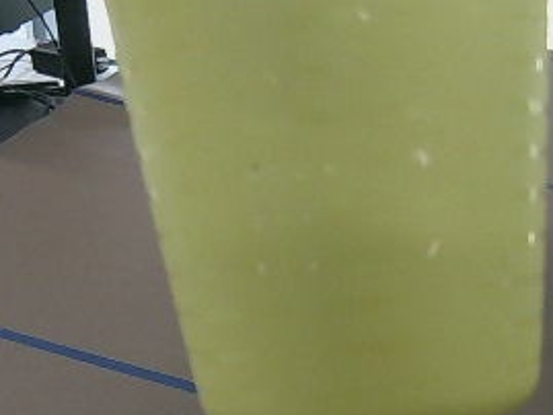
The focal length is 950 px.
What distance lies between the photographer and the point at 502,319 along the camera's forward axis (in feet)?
0.561

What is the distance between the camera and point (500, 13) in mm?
160

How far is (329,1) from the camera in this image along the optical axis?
0.491ft

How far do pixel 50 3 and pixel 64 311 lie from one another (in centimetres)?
60.6

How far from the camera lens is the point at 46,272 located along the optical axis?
750mm

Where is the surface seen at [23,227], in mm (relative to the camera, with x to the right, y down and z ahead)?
(-214, 17, 810)

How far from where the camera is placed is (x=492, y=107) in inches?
6.40

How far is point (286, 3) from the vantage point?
0.150 m

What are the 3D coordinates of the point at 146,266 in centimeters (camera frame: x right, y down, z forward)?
(-10.3, 4.7, 76.0)

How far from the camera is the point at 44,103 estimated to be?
3.822 feet

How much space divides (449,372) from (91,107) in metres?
0.904

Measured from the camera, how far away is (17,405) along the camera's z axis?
2.001ft

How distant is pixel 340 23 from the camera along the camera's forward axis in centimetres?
15.1

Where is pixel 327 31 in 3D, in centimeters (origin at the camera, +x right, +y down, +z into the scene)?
(0.8, -2.7, 15.1)
